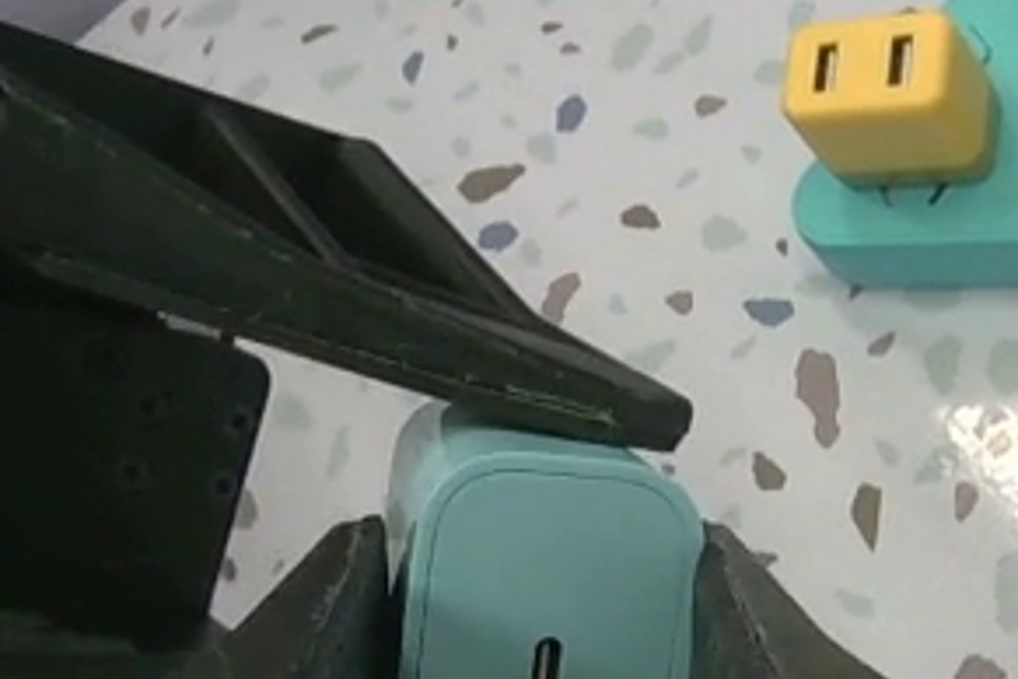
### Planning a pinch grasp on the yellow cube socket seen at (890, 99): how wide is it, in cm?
4.8 centimeters

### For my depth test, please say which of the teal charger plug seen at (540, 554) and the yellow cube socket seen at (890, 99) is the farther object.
the yellow cube socket

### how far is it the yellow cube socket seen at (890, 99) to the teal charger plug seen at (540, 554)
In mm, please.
215 millimeters

